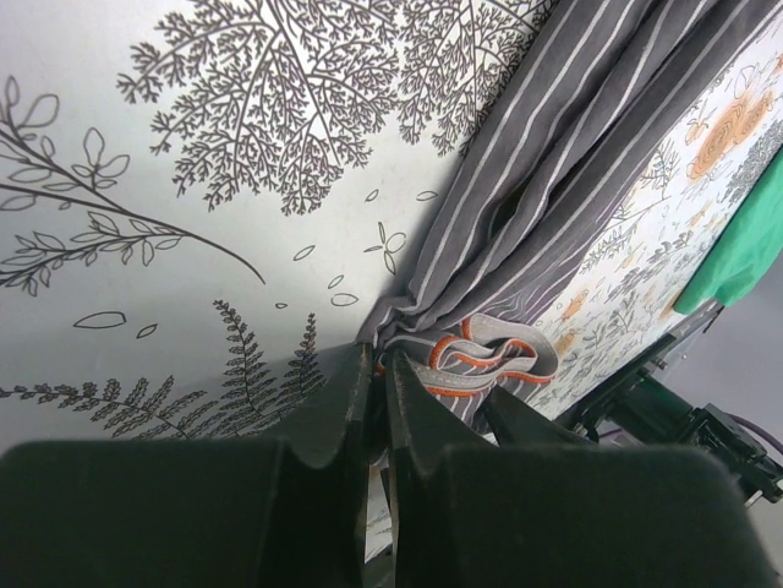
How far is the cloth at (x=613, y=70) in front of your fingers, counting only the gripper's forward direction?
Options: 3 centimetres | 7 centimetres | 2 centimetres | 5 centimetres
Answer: 5 centimetres
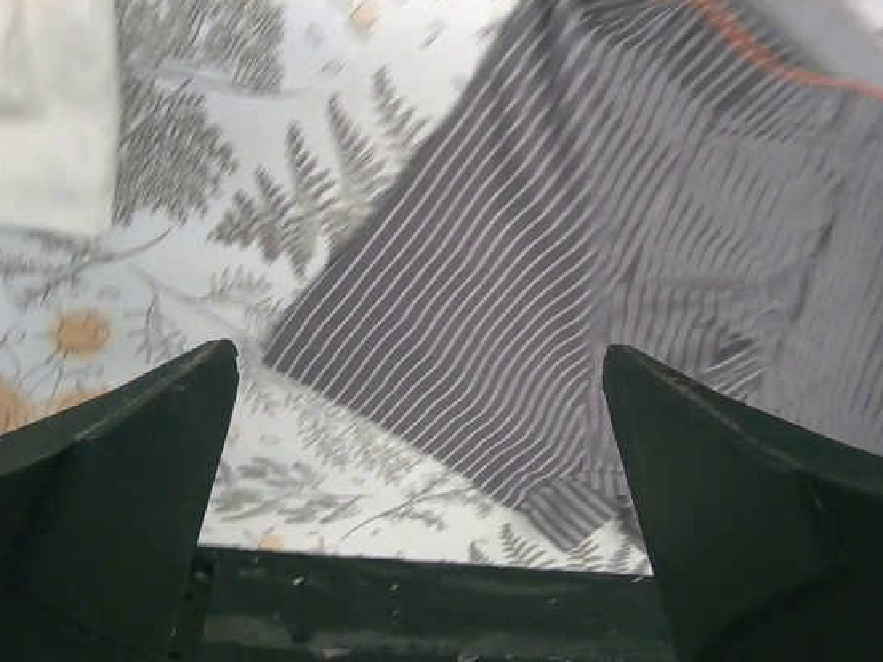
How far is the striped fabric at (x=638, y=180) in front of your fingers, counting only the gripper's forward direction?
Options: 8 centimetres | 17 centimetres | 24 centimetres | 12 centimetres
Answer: 12 centimetres
